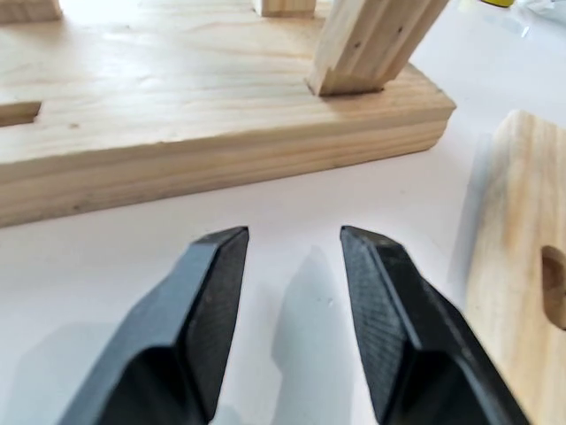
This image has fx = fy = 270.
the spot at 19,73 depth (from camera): 10.3 centimeters.
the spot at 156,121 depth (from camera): 9.8 centimeters.
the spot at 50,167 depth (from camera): 8.5 centimeters.
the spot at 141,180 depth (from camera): 10.0 centimeters.
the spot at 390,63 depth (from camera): 11.6 centimeters.
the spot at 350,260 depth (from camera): 9.3 centimeters.
